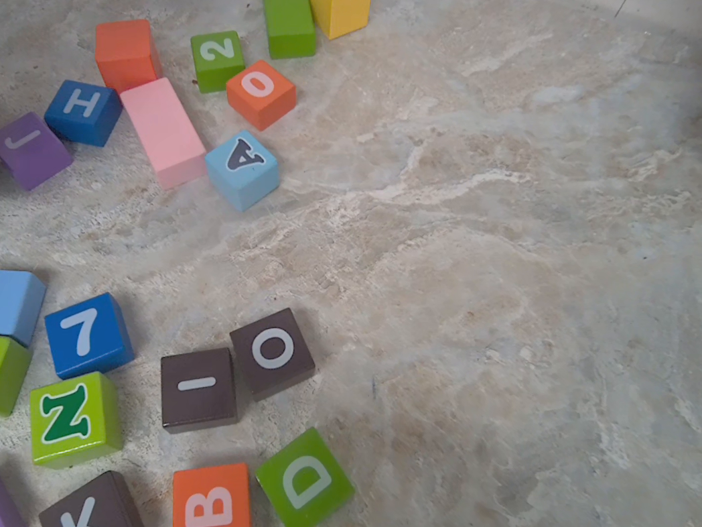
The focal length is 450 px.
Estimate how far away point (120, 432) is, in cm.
20.0
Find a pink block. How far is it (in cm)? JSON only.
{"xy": [166, 132], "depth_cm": 25.3}
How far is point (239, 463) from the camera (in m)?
0.183
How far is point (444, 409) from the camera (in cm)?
20.9
